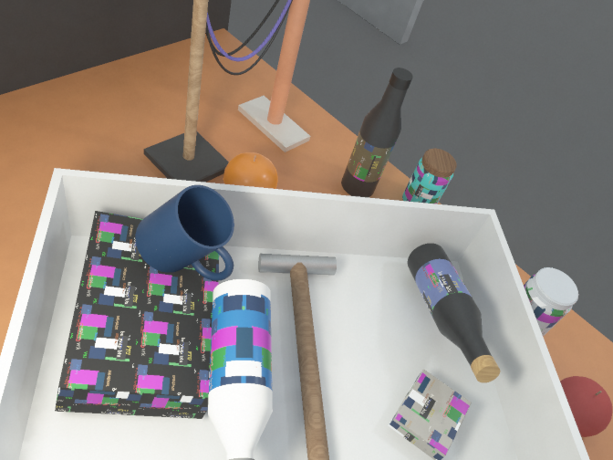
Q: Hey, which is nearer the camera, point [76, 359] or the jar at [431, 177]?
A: point [76, 359]
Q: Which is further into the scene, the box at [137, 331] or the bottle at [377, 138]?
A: the bottle
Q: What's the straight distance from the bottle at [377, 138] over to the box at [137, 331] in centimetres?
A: 44.7 cm
